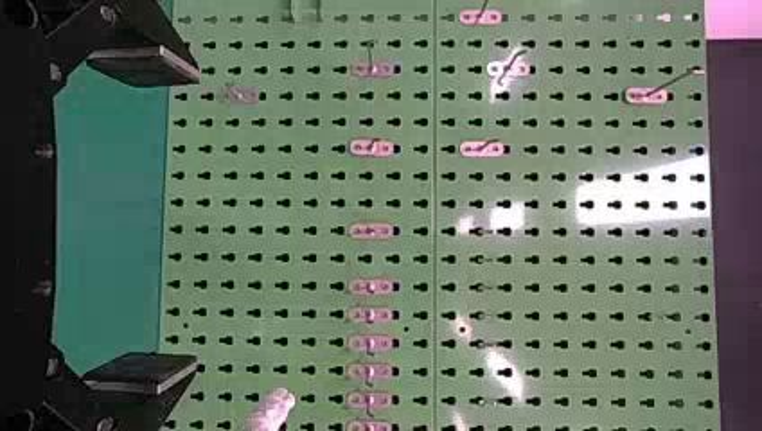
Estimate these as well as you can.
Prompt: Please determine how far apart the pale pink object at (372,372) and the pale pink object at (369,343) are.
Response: roughly 5.1 cm

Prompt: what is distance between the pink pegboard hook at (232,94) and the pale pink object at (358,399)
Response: roughly 60.3 cm

